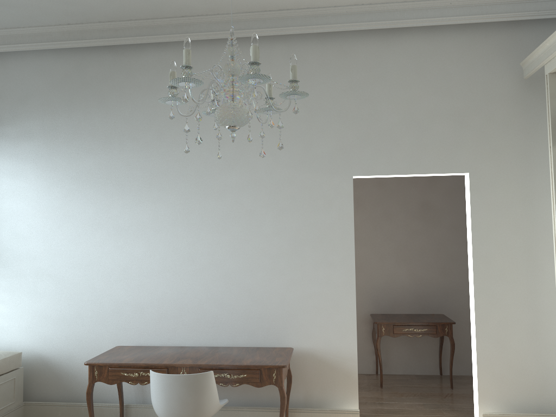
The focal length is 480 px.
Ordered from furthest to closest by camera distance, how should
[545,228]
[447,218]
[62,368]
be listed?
[447,218] > [62,368] > [545,228]

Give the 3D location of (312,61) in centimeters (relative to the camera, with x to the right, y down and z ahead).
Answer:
(28, -121, 397)

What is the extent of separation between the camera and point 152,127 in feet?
13.4

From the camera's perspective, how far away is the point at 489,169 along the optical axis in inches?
148

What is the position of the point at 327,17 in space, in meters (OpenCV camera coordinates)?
(0.39, -1.53, 3.86)

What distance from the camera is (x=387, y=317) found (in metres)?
5.08

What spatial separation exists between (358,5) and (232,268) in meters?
2.32

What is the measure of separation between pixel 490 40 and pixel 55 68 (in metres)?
3.66

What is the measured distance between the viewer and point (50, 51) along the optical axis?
4.23 m

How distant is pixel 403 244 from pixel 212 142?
256cm

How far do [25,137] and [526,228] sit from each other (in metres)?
4.23

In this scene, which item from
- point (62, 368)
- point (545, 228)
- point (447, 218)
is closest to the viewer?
point (545, 228)

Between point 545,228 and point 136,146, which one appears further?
point 136,146

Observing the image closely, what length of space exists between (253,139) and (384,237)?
7.16 feet

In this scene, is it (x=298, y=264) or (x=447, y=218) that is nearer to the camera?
(x=298, y=264)

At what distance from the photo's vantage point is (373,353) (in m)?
5.34

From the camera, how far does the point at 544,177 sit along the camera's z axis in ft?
12.2

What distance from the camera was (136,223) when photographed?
13.3 ft

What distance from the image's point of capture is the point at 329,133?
3.92 meters

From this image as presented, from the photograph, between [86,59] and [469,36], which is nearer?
[469,36]

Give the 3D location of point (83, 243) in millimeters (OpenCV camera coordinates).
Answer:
(-1648, 297, 4088)

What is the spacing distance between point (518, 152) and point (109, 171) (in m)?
3.33

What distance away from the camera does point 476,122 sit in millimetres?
3795
